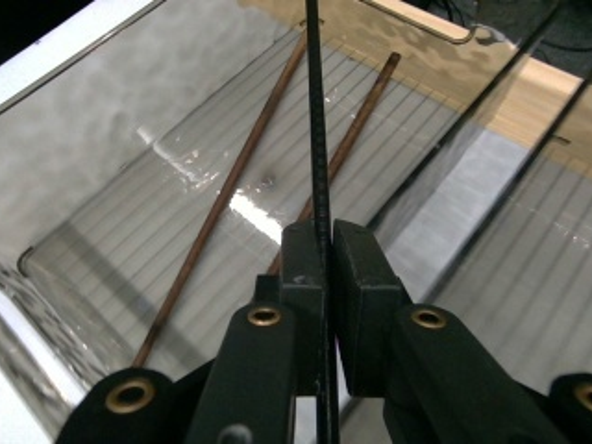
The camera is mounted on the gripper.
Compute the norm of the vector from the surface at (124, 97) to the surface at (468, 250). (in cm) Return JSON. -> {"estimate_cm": 19.8}
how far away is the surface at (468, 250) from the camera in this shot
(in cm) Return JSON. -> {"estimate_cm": 20.8}
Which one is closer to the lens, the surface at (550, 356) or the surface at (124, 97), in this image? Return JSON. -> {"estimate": "surface at (550, 356)"}
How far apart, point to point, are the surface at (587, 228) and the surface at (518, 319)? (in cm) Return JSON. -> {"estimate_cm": 6.5}
